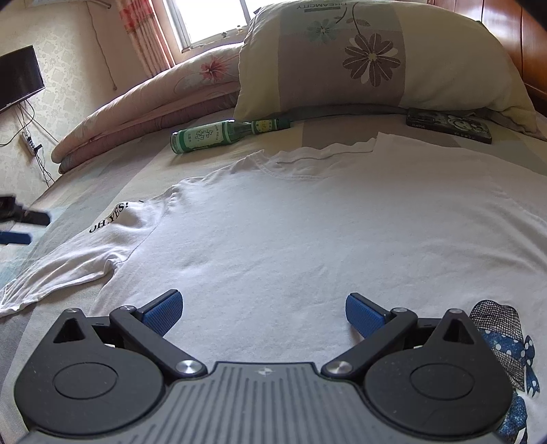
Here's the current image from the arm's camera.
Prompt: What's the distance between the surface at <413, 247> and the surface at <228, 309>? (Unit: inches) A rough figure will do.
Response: 6 inches

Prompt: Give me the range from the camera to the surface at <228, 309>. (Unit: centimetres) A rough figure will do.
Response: 18 centimetres

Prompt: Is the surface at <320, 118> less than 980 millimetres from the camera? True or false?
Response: true

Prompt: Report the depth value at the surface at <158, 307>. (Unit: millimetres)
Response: 104 millimetres

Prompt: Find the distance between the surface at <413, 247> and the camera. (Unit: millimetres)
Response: 173 millimetres

